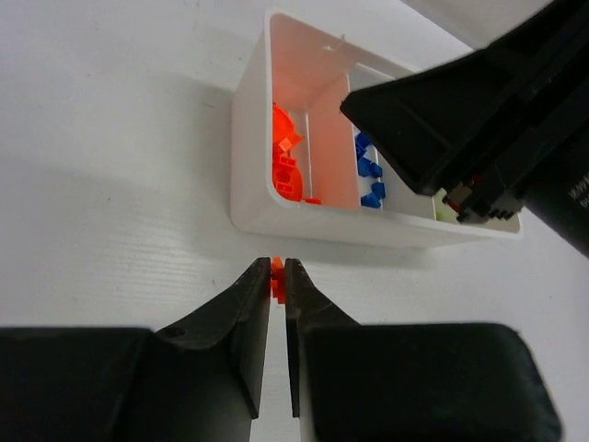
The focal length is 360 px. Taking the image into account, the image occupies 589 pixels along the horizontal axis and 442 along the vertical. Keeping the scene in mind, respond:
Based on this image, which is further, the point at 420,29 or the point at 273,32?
the point at 420,29

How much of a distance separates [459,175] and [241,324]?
5.10 inches

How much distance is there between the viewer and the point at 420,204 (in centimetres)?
32.6

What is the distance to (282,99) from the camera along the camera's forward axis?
329 millimetres

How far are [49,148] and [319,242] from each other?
8.48 inches

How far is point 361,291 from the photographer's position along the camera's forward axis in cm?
33.7

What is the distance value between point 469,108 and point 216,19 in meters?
0.264

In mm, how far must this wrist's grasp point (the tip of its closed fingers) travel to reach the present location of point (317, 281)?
169

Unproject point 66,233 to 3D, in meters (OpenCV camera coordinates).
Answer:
(-0.146, 0.005, 0.227)

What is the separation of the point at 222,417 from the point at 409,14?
1.886ft

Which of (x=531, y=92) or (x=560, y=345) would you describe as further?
(x=560, y=345)

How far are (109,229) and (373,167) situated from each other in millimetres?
243

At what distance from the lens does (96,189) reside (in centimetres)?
24.2

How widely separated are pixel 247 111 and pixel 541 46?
178 mm

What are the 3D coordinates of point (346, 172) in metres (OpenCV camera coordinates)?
(0.039, -0.042, 0.283)

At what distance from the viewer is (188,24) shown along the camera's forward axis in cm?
31.1

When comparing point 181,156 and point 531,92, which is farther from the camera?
point 181,156

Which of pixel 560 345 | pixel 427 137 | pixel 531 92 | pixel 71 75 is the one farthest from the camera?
pixel 560 345

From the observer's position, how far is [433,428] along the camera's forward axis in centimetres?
2.9

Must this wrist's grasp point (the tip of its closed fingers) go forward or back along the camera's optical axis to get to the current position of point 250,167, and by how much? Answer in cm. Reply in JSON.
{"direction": "forward", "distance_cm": 8.7}

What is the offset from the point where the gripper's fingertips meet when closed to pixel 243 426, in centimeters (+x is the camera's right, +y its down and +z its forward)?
(-0.7, 3.2, -6.3)

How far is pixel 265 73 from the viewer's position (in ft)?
0.734

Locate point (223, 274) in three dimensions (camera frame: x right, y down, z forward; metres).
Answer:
(-0.056, 0.037, 0.273)

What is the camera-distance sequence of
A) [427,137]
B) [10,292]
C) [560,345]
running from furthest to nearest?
[560,345] → [10,292] → [427,137]

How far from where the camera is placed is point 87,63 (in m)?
0.259

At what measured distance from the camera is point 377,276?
35.1 cm

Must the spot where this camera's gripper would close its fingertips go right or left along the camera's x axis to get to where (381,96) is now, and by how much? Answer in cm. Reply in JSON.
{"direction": "right", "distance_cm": 5.1}
